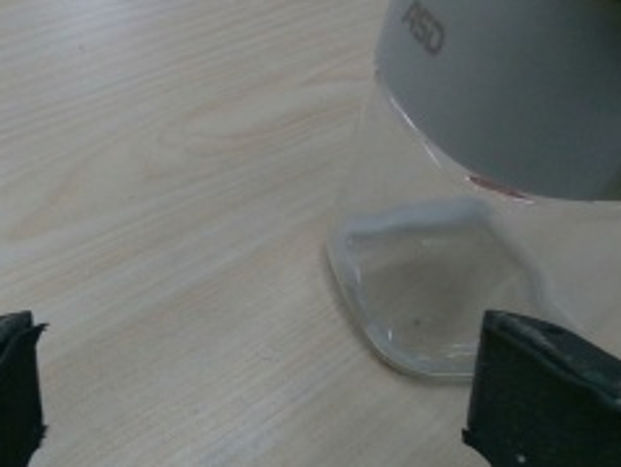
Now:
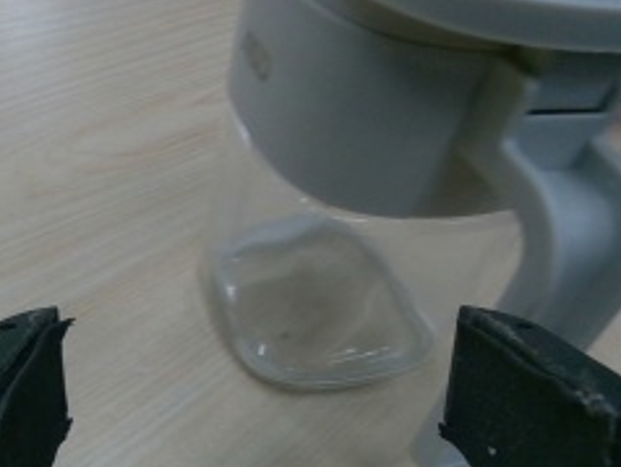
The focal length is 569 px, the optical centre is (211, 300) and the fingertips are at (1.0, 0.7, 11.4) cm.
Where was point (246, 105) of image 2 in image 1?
[403, 82]
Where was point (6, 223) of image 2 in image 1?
[127, 204]
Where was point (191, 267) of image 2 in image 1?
[314, 251]
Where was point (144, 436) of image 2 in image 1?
[277, 422]
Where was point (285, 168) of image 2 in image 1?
[450, 146]
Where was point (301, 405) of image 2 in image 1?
[436, 396]
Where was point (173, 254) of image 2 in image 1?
[295, 237]
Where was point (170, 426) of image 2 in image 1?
[303, 413]
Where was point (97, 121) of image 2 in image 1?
[209, 102]
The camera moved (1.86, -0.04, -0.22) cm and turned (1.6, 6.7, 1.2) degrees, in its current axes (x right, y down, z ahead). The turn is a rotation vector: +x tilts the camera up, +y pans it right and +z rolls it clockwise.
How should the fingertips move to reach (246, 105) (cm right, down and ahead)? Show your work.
In image 1: (403, 82)
Lens distortion: small
With the camera's turn undone = (403, 82) rotated by (-1.6, -6.7, -1.2) degrees = (326, 103)
Disparity in x = 326 − 246 = 80 px
Pixels from centre = 326 − 211 = 115 px
Depth = (focal length × move right − pixels from centre × move ahead) ÷ disparity = (569 × 1.86 − 115 × (-0.22)) ÷ 80 = (1058.34 − (-25.3)) ÷ 80 = 1083.64 ÷ 80 = 13.5 cm
Right of the camera = (x − centre x) × depth ÷ focal length = (246 − 211) × 13.5 ÷ 569 = 0.8 cm
Down from the camera = (y − centre y) × depth ÷ focal length = (105 − 300) × 13.5 ÷ 569 = -4.6 cm
Offset = (right, down, depth) − fingertips = (0.8, -4.6, 13.5) − (1.0, 0.7, 11.4) = (-0.2, -5.3, 2.1) cm
If I closed now, would that point be between the fingertips? no
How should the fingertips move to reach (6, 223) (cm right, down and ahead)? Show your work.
In image 1: (127, 204)
Lens distortion: small
With the camera's turn undone = (127, 204) rotated by (-1.6, -6.7, -1.2) degrees = (56, 221)
Disparity in x = 56 − 6 = 50 px
Pixels from centre = 56 − 211 = -155 px
Depth = (focal length × move right − pixels from centre × move ahead) ÷ disparity = (569 × 1.86 − (-155) × (-0.22)) ÷ 50 = (1058.34 − 34.1) ÷ 50 = 1024.24 ÷ 50 = 20.5 cm
Right of the camera = (x − centre x) × depth ÷ focal length = (6 − 211) × 20.5 ÷ 569 = -7.4 cm
Down from the camera = (y − centre y) × depth ÷ focal length = (223 − 300) × 20.5 ÷ 569 = -2.8 cm
Offset = (right, down, depth) − fingertips = (-7.4, -2.8, 20.5) − (1.0, 0.7, 11.4) = (-8.4, -3.5, 9.1) cm
If I closed now, would that point be between the fingertips? no
